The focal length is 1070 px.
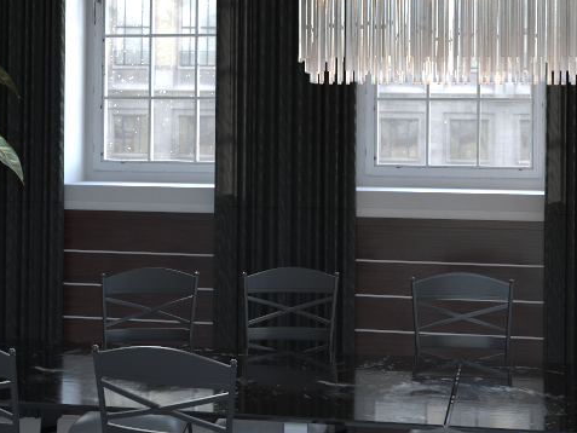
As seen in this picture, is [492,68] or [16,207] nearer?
[492,68]

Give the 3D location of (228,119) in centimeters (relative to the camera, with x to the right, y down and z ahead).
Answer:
(-31, -49, 543)

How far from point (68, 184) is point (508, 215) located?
2294 millimetres

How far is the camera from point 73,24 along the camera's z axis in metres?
5.82

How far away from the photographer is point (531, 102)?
5.45 meters

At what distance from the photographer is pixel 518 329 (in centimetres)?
524

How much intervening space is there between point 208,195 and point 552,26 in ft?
8.74

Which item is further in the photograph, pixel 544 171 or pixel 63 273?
pixel 63 273

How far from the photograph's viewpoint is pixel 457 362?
3.89 m

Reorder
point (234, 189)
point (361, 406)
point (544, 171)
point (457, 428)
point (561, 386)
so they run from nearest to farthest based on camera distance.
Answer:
point (457, 428), point (361, 406), point (561, 386), point (544, 171), point (234, 189)

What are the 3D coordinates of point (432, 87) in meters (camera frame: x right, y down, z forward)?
(0.76, -0.68, 5.58)

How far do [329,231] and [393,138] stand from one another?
672 mm

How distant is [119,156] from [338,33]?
2.89 metres

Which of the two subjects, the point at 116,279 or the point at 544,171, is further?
the point at 544,171

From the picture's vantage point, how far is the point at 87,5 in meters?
5.97

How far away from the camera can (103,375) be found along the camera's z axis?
2980mm

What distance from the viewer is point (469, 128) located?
219 inches

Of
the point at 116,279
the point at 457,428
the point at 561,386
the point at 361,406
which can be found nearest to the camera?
the point at 457,428

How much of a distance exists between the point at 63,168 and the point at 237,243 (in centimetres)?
102

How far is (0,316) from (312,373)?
2571 mm

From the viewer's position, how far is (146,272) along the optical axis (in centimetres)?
444

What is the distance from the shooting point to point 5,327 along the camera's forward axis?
5740mm

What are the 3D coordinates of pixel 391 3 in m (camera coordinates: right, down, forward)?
(0.32, -0.67, 3.30)
